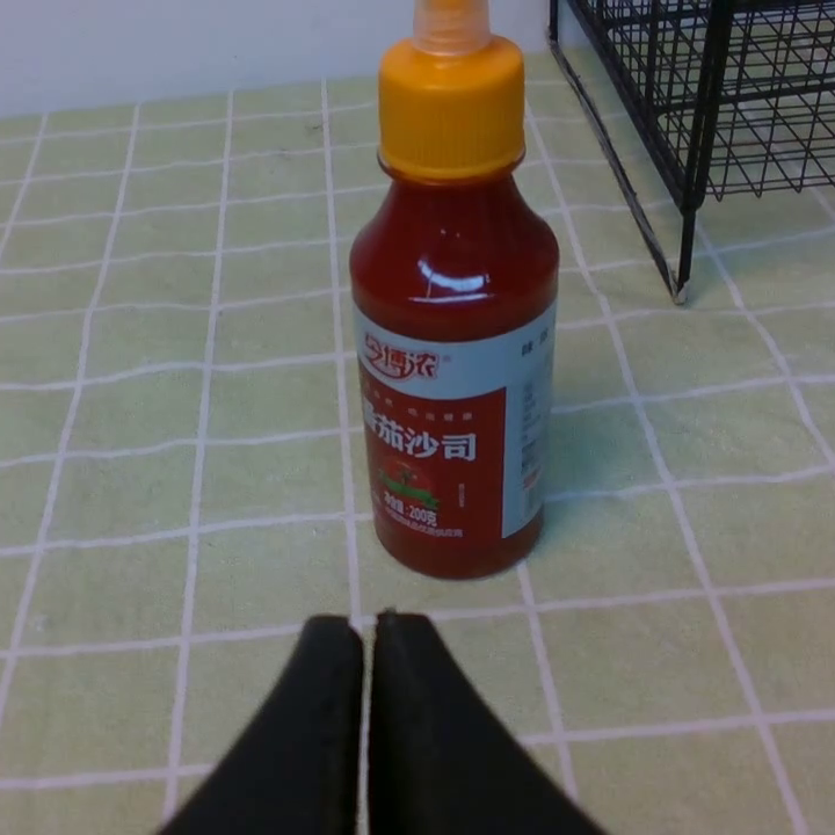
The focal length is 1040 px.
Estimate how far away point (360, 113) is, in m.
0.517
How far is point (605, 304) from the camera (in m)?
0.381
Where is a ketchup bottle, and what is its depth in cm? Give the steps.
Pixel: (455, 256)
Edges: (353, 289), (556, 289)
Size in pixels = 556 − 353 = 203 px
Real size ≈ 4.7 cm
Depth = focal length × real size ÷ size in pixels = 1040 × 4.7 ÷ 203 = 24.1 cm
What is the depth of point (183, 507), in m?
0.326
